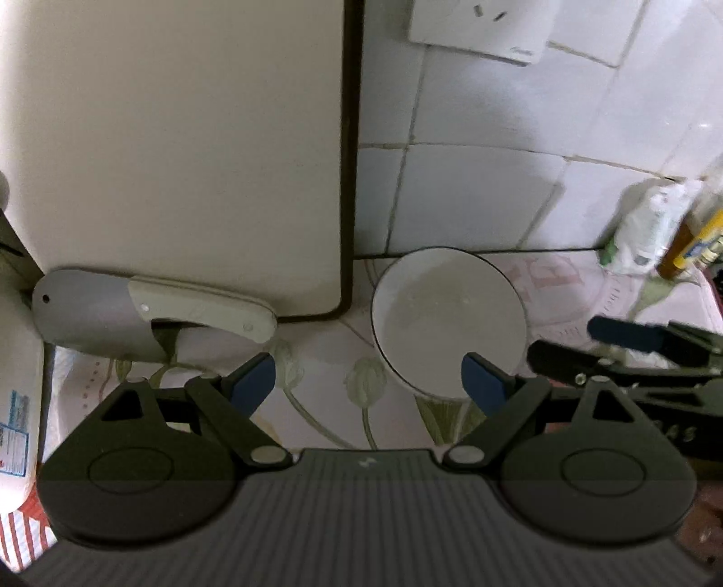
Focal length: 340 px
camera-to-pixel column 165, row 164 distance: 16.8 centimeters
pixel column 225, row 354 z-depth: 27.5 centimeters
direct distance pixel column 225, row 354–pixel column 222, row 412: 22.0 centimeters
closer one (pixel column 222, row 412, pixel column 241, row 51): Pixel column 222, row 412
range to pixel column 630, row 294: 33.2 centimeters
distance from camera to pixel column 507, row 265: 34.5 centimeters
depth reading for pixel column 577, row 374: 13.5 centimeters
